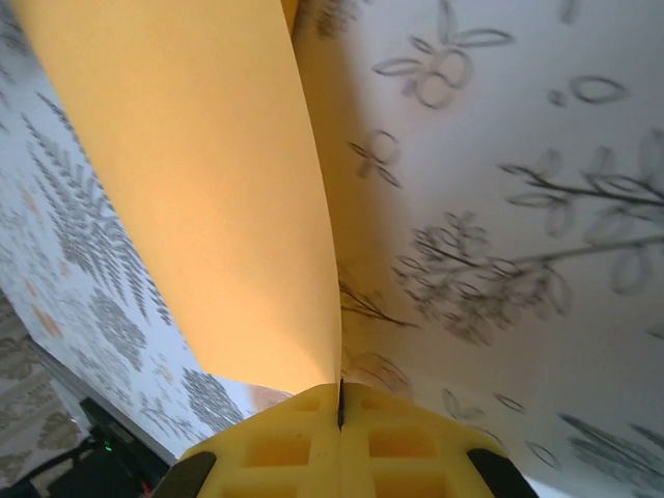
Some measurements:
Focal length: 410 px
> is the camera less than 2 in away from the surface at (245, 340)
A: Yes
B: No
B: No
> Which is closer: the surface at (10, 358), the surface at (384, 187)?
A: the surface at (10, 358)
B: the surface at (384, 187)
B: the surface at (384, 187)
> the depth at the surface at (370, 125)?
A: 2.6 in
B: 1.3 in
A: 2.6 in
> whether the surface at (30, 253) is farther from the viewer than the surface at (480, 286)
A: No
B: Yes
B: Yes
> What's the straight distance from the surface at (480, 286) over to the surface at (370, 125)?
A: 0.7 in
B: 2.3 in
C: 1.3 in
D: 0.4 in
C: 1.3 in
